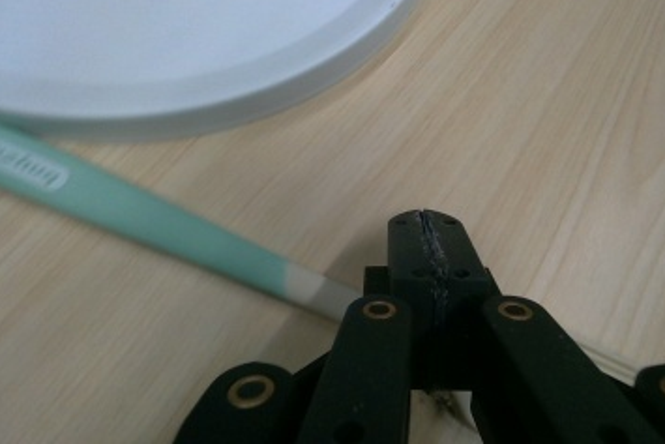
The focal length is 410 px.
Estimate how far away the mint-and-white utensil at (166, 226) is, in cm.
10.5
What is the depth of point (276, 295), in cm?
10.8
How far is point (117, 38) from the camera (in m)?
0.119
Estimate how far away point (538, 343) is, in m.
0.062
